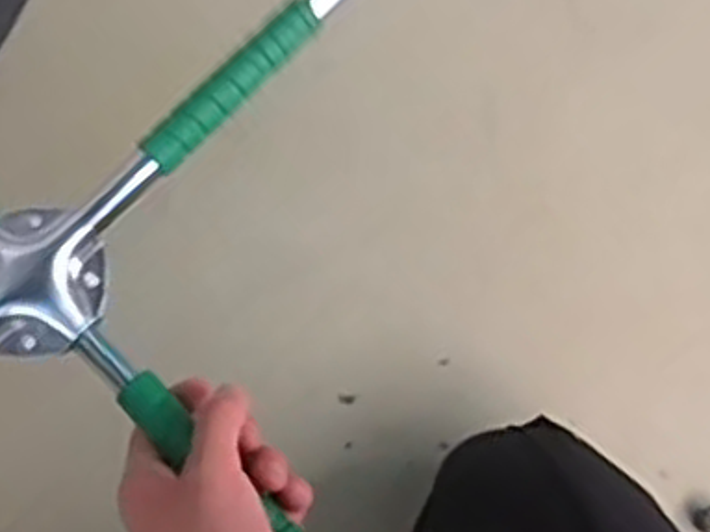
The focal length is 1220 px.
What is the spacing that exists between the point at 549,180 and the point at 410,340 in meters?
0.160

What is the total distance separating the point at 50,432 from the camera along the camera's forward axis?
0.860 meters

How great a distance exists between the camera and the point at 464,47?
949mm

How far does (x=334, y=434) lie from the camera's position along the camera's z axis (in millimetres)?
875

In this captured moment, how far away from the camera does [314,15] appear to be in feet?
1.787

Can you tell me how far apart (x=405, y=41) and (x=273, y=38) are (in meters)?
0.416

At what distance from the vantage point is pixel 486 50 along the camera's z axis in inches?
37.40

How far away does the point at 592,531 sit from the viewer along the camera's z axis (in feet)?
2.243

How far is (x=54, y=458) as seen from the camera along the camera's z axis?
86.0cm

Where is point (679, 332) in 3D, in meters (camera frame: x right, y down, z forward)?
(0.231, 0.049, 0.915)

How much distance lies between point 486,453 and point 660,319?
21.3 centimetres

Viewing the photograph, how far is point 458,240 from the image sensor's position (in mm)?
928

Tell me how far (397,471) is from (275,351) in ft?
0.404

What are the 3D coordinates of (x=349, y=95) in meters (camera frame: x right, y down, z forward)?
(-0.005, -0.129, 0.941)

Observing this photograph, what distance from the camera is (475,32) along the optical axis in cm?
95.1

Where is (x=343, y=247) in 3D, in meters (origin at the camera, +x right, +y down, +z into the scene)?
(-0.009, -0.013, 0.920)

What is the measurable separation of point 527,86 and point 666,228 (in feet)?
0.482

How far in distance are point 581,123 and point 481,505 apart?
334 millimetres
